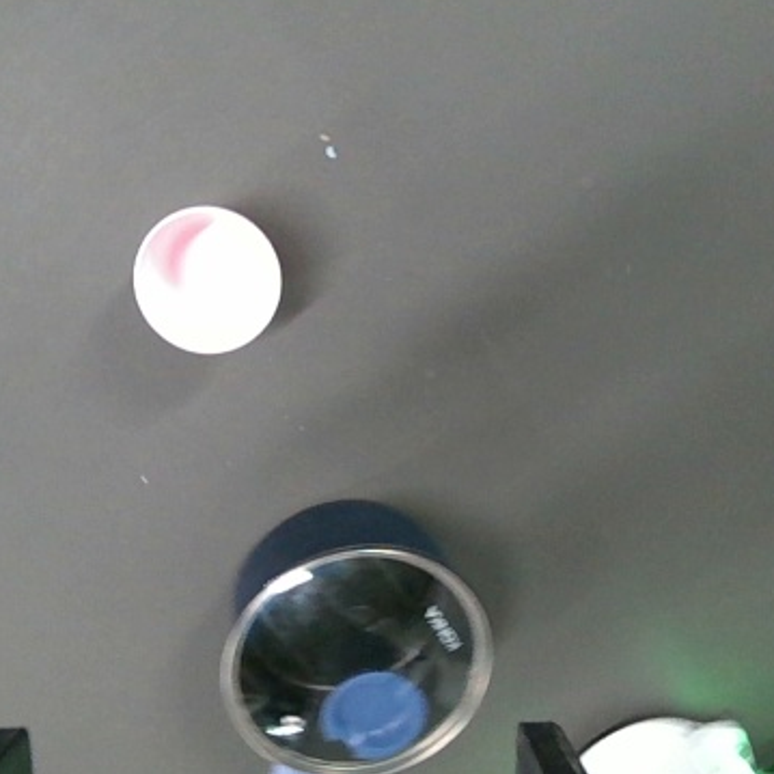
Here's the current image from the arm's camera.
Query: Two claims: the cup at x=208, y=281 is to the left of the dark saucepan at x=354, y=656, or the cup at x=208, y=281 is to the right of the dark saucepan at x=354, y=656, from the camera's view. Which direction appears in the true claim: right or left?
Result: left
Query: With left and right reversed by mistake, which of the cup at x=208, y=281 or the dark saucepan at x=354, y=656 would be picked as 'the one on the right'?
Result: the cup
